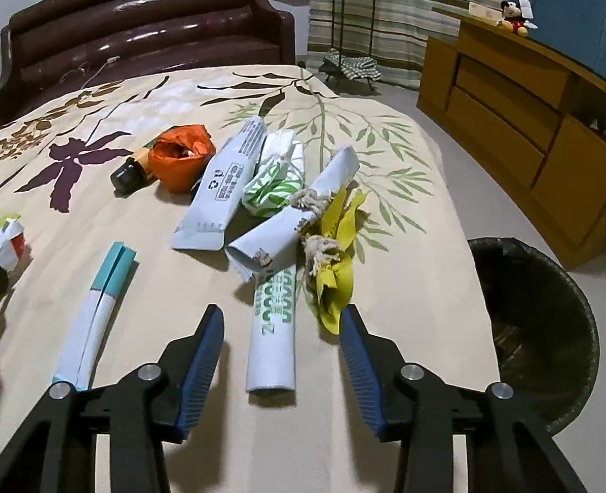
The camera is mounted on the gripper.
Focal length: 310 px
Prompt: ok so the brown leather sofa at (145,40) and the dark bottle at (129,172), which one is further away from the camera in this shot
Use a full sentence.
Response: Looking at the brown leather sofa at (145,40) and the dark bottle at (129,172), the one further back is the brown leather sofa.

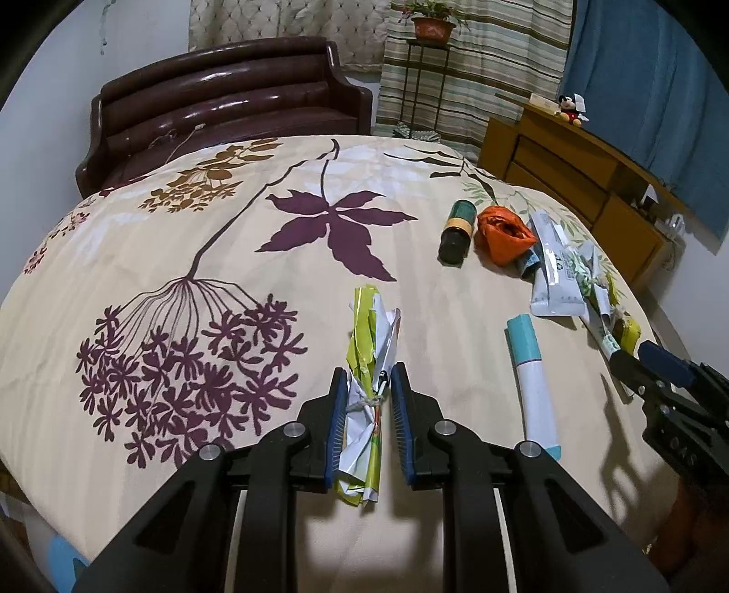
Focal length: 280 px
Prompt: ok so the bed at (160,237) and the spot at (515,157), which one is further away from the camera in this shot
Use a full sentence.
Response: Looking at the bed at (160,237) and the spot at (515,157), the one further back is the spot at (515,157).

